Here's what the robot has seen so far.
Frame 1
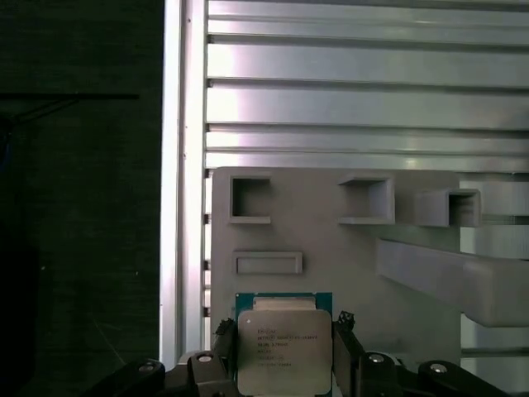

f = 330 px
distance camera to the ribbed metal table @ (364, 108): 294 mm
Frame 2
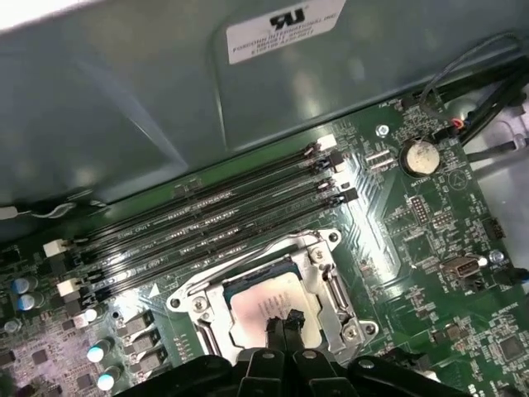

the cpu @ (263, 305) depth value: 175 mm
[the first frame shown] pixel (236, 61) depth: 290 mm
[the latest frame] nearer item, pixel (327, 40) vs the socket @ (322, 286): pixel (327, 40)
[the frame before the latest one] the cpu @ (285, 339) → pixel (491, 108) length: 293 mm
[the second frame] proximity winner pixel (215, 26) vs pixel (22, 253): pixel (215, 26)
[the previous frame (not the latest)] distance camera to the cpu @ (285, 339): 147 mm
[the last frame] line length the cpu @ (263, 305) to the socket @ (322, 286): 34 mm
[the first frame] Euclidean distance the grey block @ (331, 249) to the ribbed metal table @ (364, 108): 129 mm
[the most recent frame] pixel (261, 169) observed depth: 186 mm
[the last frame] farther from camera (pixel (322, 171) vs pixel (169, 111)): pixel (322, 171)
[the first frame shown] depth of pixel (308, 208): 282 mm
